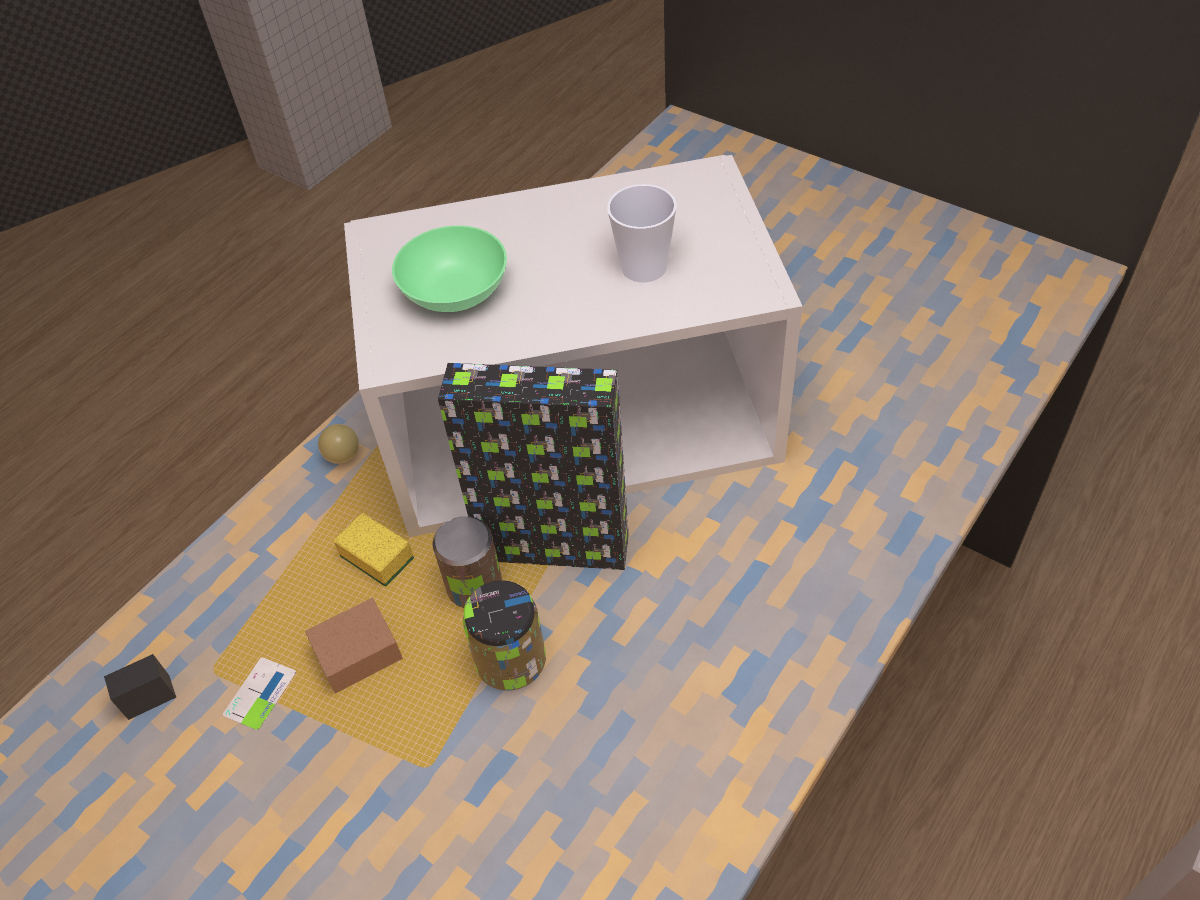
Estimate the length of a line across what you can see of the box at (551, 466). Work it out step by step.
Real size ≈ 20.1 cm
Opposite edges: (454, 462), (623, 469)
Size in the image = √((623 - 454)² + (469 - 462)²) = 169 px
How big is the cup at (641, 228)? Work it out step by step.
Real size ≈ 11.6 cm
Opposite edges: (641, 184), (641, 281)
Size in the image = 281 - 184 = 97 px
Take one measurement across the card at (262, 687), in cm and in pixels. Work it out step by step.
Real size ≈ 8.2 cm
Opposite edges: (240, 722), (278, 664)
Size in the image = √((278 - 240)² + (722 - 664)²) = 69 px
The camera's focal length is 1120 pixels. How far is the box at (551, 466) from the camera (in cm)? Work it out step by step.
Distance from the camera = focal length · real size / size in the image = 1120 · 20.1 / 169 = 133.2 cm
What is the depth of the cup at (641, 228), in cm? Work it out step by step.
Distance from the camera = focal length · real size / size in the image = 1120 · 11.6 / 97 = 133.9 cm
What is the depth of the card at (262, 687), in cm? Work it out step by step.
Distance from the camera = focal length · real size / size in the image = 1120 · 8.2 / 69 = 133.1 cm
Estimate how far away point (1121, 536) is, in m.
2.47
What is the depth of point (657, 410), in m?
1.61
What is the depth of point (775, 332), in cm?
140.7
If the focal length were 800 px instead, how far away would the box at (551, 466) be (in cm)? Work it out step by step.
Distance from the camera = focal length · real size / size in the image = 800 · 20.1 / 169 = 95.1 cm
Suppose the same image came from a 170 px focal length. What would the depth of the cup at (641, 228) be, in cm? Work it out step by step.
Distance from the camera = focal length · real size / size in the image = 170 · 11.6 / 97 = 20.3 cm
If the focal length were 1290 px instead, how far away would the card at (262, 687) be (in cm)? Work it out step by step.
Distance from the camera = focal length · real size / size in the image = 1290 · 8.2 / 69 = 153.3 cm
